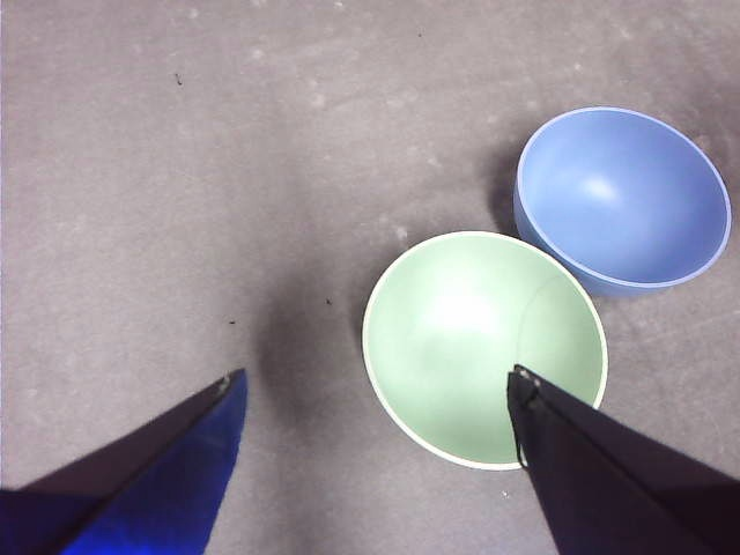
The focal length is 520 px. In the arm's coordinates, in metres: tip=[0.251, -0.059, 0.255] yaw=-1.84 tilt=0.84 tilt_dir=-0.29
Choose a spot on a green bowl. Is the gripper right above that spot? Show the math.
Green bowl: pixel (471, 303)
Where the gripper would land: (372, 492)
Gap right in the picture ≈ 0.075 m
Gap up in the picture ≈ 0.128 m
Picture right, in the arm's axes = (cos(yaw), sin(yaw)) = (cos(-1.84), sin(-1.84)) = (-0.266, -0.964)
Picture up, in the arm's axes = (-sin(yaw), cos(yaw)) = (0.964, -0.266)
Move = gap right · picture right + gap up · picture up = 0.075 · (-0.266, -0.964) + 0.128 · (0.964, -0.266) = (0.103, -0.106) m
New position = tip + move = (0.251, -0.059) + (0.103, -0.106) = (0.354, -0.165) m
Length of the move = √(0.103² + (-0.106)²) = 0.148 m
Lined up (within 0.02 m)? 0.148 ≥ 0.02, so no
